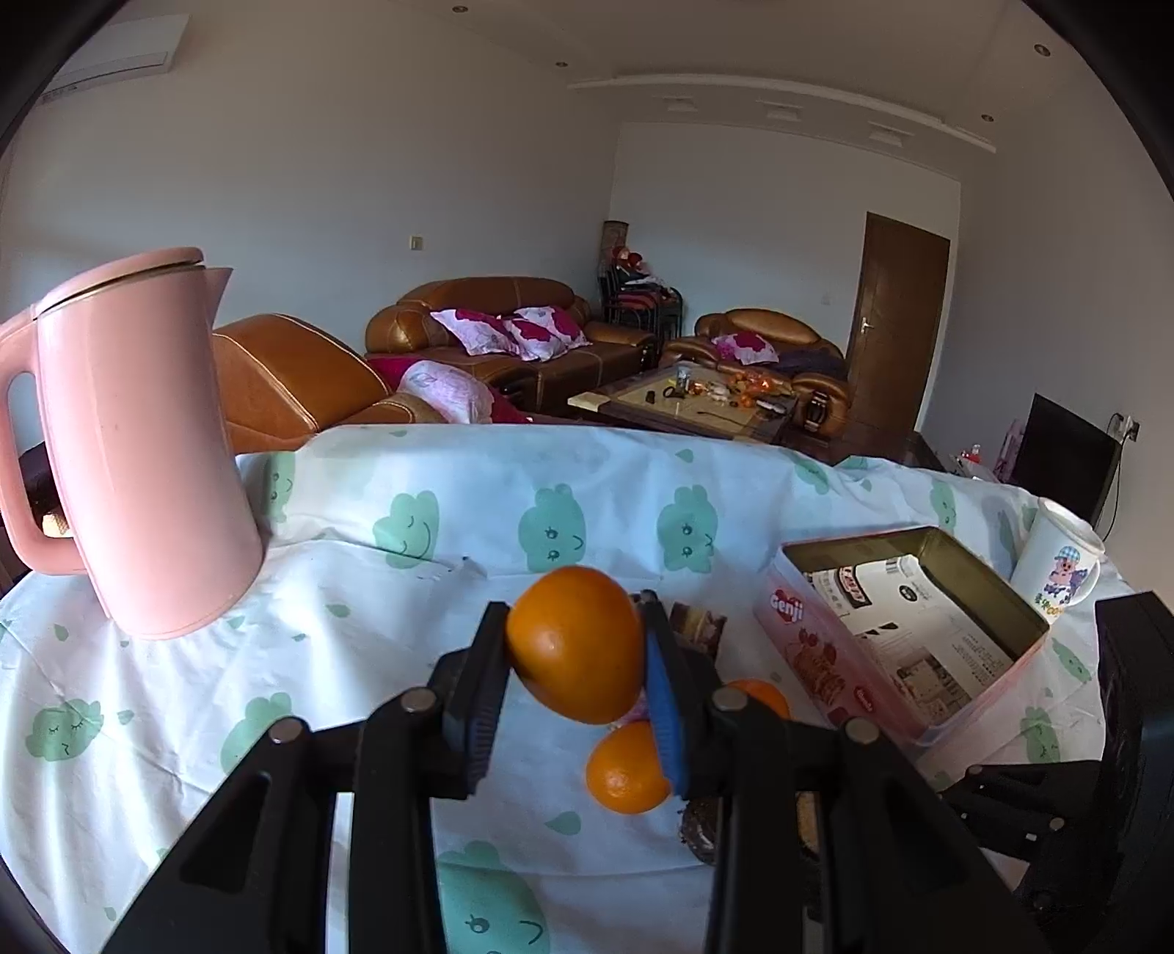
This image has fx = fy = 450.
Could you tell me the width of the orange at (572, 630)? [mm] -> 32
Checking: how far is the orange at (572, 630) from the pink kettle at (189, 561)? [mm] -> 242
